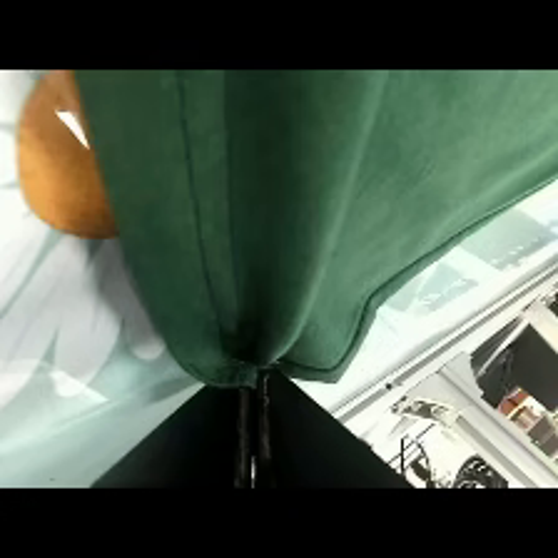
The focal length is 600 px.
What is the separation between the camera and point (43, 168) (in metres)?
0.09

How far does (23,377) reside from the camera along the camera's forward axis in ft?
0.38

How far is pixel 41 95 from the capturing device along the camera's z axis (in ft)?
0.25

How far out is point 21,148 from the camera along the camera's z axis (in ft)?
0.26
